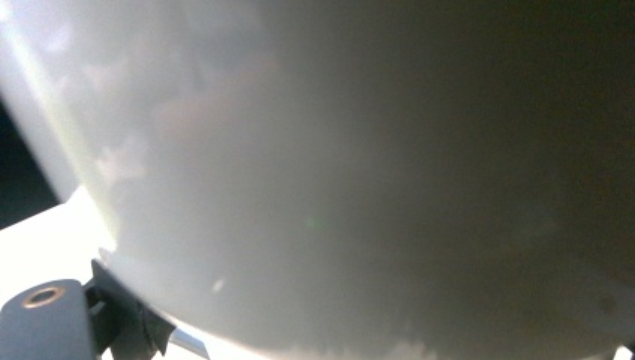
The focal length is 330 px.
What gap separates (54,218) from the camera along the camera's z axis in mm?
480

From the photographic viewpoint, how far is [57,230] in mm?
454

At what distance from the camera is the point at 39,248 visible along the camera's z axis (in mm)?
417

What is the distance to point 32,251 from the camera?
411 millimetres
